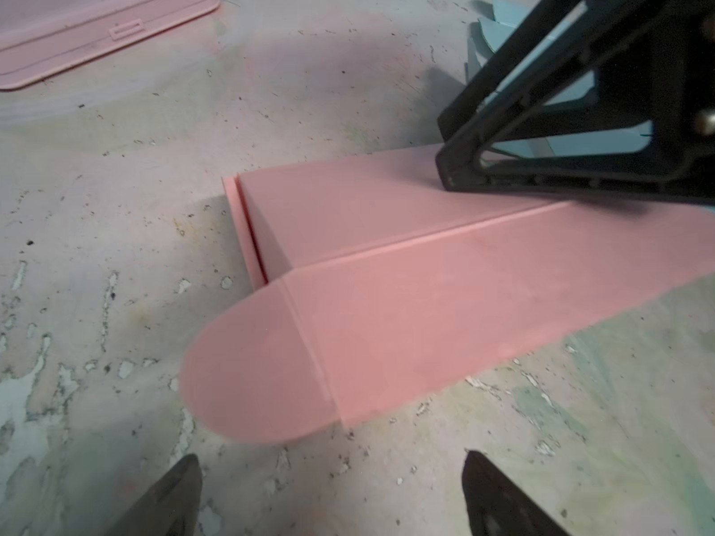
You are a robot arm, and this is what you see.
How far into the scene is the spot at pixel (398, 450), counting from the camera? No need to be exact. Its depth is about 15 cm.
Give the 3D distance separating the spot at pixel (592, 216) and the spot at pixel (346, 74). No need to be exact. About 25 cm apart.
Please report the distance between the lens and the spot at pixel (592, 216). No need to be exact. About 12 cm from the camera.
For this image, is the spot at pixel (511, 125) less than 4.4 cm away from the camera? No
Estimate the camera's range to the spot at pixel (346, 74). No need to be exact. 29 cm from the camera.
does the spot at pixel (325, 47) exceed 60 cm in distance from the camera No
